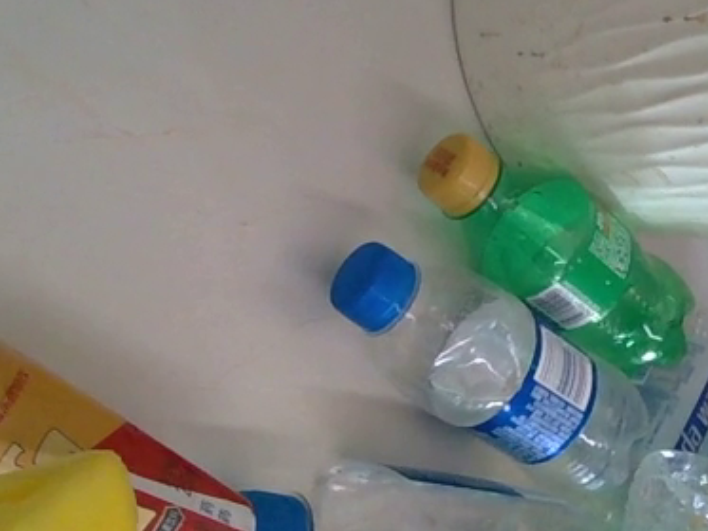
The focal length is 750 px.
Q1. Which of point column 395, row 452 and point column 185, row 55 is the camera farther from?
A1. Point column 395, row 452.

Q2. Which of point column 281, row 272 and point column 693, row 272 is the camera farther from?
A2. Point column 693, row 272.

Q3. Depth to point column 308, row 18, please. In millimeters, please.
A3. About 294 mm.

Q4. Measure the straight-line distance from point column 395, row 452 to point column 281, row 272. In millimeters, please.
A4. About 93 mm.

Q5. Camera-to-point column 312, row 86 range in millimeters?
A5. About 296 mm.

Q6. What's the distance to point column 557, row 164 from the camera position in millimeters?
A6. About 325 mm.

Q7. Determine the distance from point column 308, row 18 to point column 693, row 272. In millimeters, please.
A7. About 298 mm.

